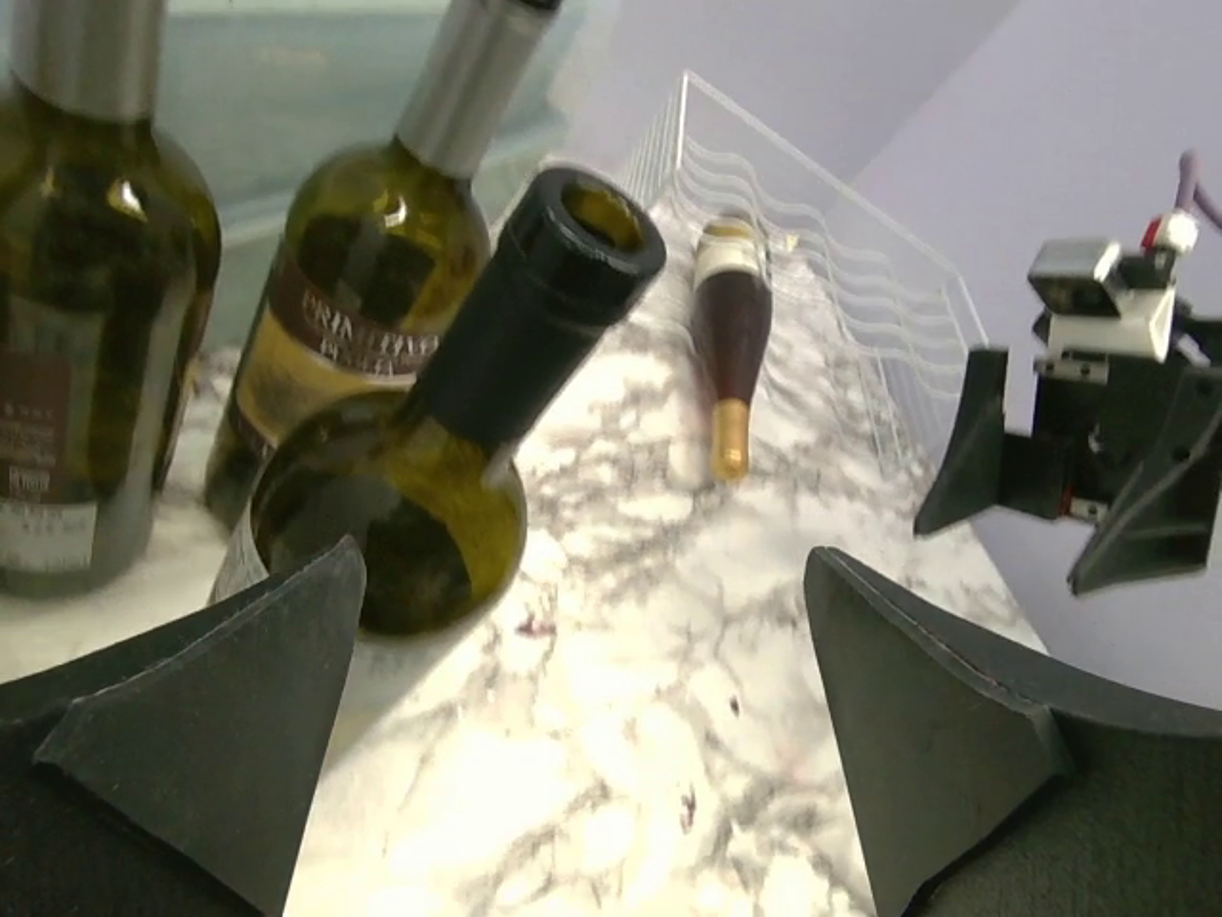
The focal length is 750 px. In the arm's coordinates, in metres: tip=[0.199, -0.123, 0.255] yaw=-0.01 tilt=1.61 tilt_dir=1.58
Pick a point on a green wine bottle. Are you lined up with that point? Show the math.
Green wine bottle: at (384, 253)
Where the gripper would land if it went straight down: (281, 862)
Gap right in the image ≈ -0.052 m, ignoring height (the point only appears right of the landing spot because of the viewpoint)
Gap up in the image ≈ 0.136 m
Image right, in the arm's axes = (cos(yaw), sin(yaw)) = (cos(-0.01), sin(-0.01)) = (1.000, -0.010)
Image up, in the arm's axes = (-sin(yaw), cos(yaw)) = (0.010, 1.000)
Move = gap right × image right + gap up × image up = -0.052 × (1.000, -0.010) + 0.136 × (0.010, 1.000) = (-0.051, 0.137) m
Goal = tip + move = (0.199, -0.123) + (-0.051, 0.137) = (0.148, 0.014) m
Distance to move = √((-0.051)² + 0.137²) = 0.146 m
Lined up (within 0.02 m)? 0.146 ≥ 0.02, so no
